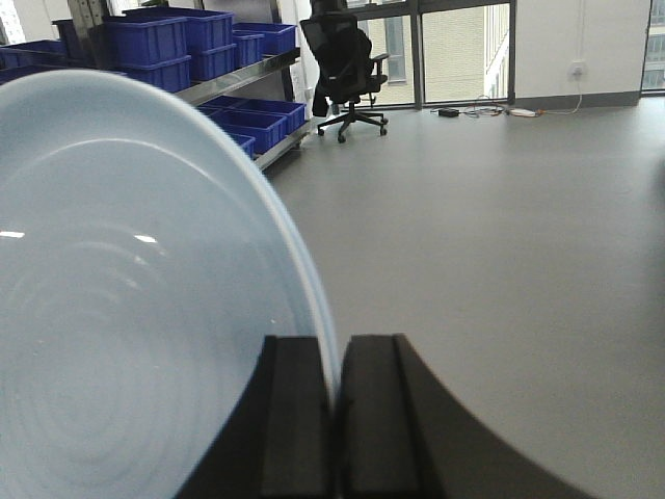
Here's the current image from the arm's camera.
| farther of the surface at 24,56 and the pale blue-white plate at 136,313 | surface at 24,56 |
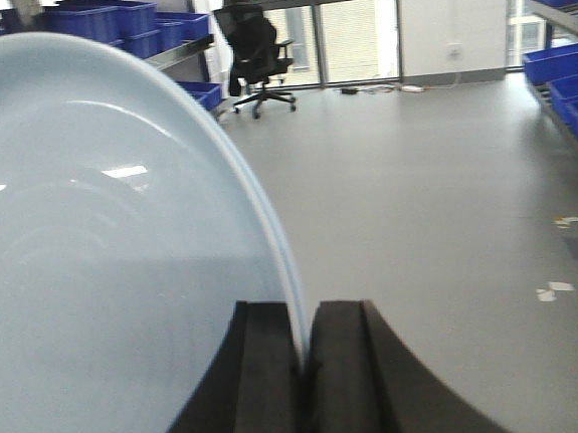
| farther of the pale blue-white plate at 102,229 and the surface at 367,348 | pale blue-white plate at 102,229 |
